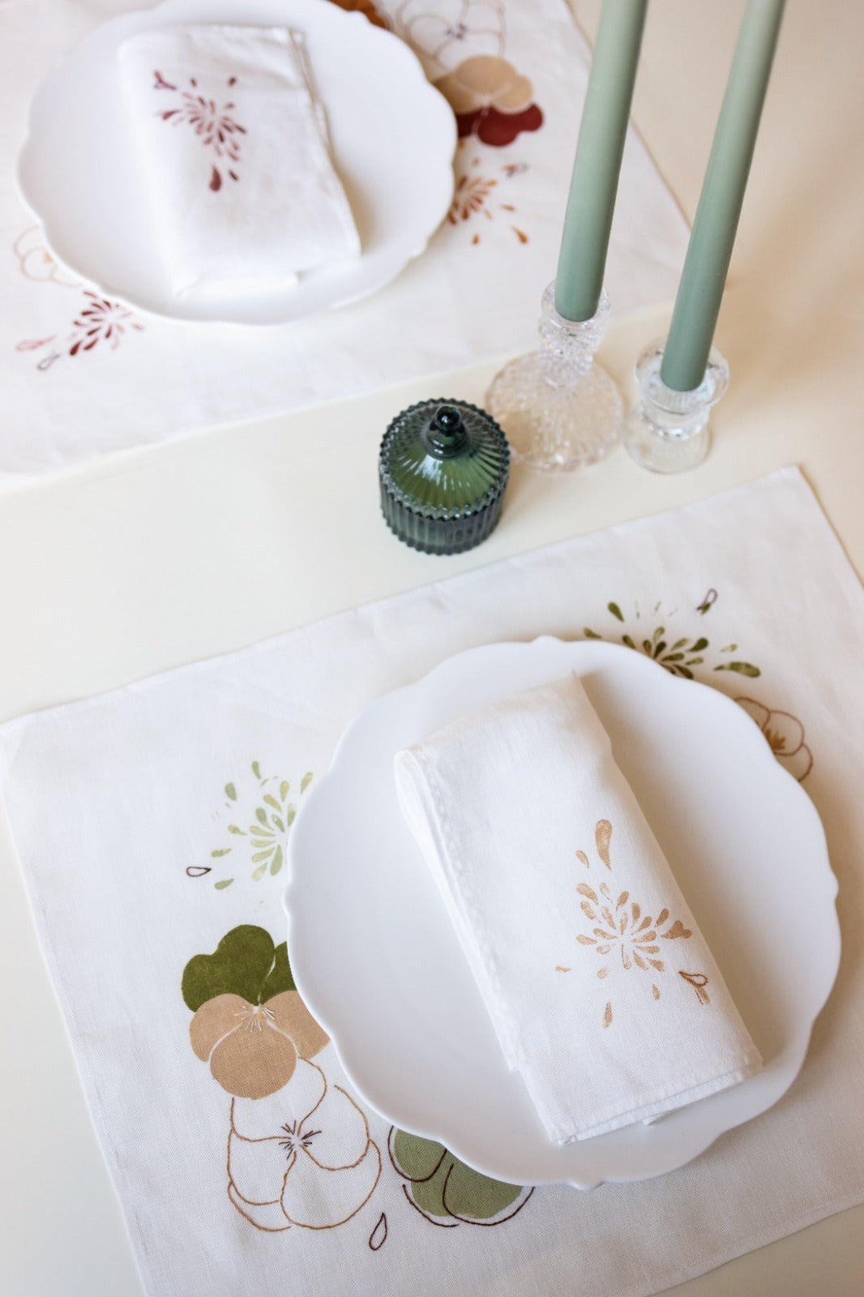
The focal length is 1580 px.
Is the white scalloped dinner plate at (425,969) nearer than 100 cm to the camera or not? (Y/N)
Y
So how far away from us is the dark green glass jar in this picture, in cm? Number only.
82.5
I want to know how far the folded white linen napkin at (571,916) is from the camera. In cm, please. Number only.
72.7
Point (241,1001) or point (390,121): which one is farther away from the camera?
point (390,121)
How far are the dark green glass jar at (442,475) and the folded white linen napkin at (571,916) from each other, in cm? Number only.
24.2
depth of the hobnail glass candlestick at (559,395)
In cm, please. Number only.
90.1
Distance of point (138,417) from the lens, in cm? Number only.
89.8
Find the distance between point (80,499) and the camera. In cm, please. Number only.
87.8
